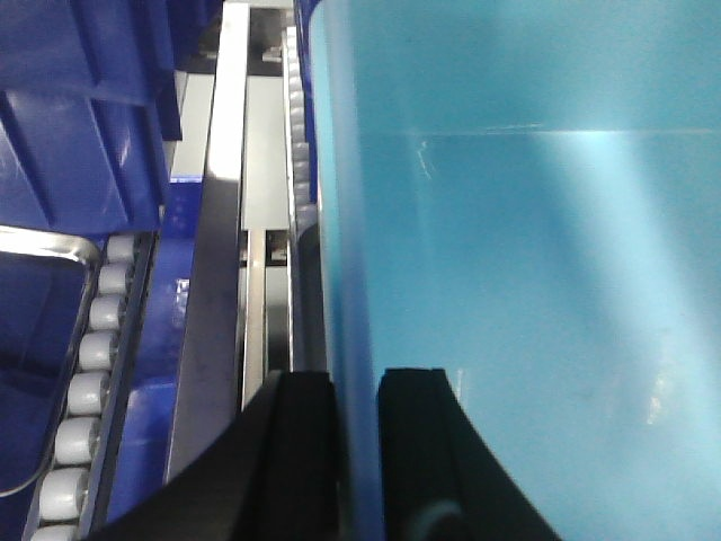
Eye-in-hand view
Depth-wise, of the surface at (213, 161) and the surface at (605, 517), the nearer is the surface at (605, 517).
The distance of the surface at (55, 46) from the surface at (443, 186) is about 28.3 centimetres.
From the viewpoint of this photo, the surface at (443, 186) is 23.9 centimetres away.
